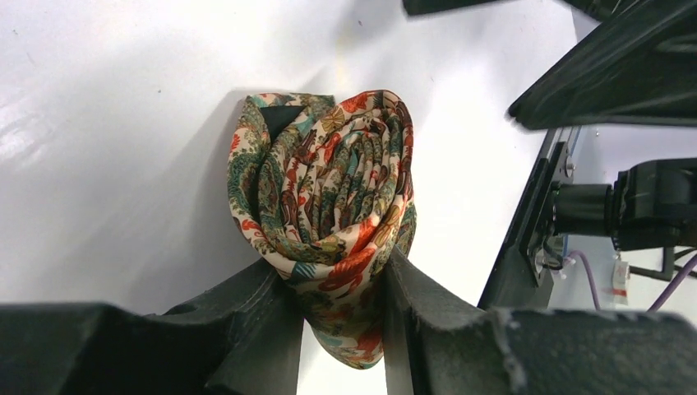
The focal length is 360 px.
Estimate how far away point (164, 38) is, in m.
0.13
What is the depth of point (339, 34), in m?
0.19
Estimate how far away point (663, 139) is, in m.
0.59
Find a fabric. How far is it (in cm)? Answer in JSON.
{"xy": [320, 191], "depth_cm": 12.5}
